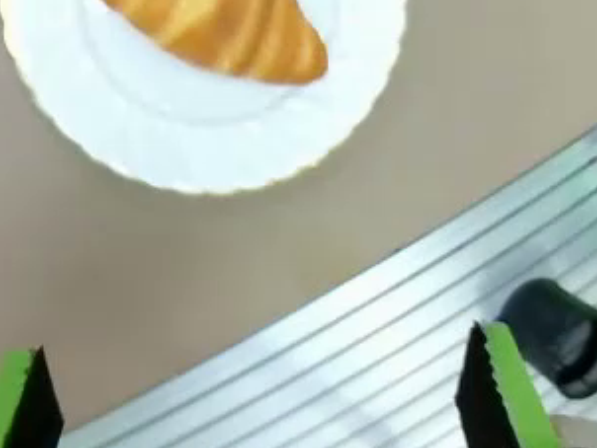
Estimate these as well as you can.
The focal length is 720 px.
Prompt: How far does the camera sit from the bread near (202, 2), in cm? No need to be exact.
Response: 34 cm

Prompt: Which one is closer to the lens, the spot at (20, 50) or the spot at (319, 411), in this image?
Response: The spot at (20, 50)

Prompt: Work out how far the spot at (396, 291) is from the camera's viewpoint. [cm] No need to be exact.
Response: 64 cm

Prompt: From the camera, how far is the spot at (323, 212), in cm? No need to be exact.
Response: 44 cm

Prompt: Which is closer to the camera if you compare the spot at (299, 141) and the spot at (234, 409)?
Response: The spot at (299, 141)

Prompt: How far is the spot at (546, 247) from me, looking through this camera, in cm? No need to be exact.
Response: 68 cm

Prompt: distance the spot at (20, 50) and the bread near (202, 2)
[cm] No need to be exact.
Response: 10 cm

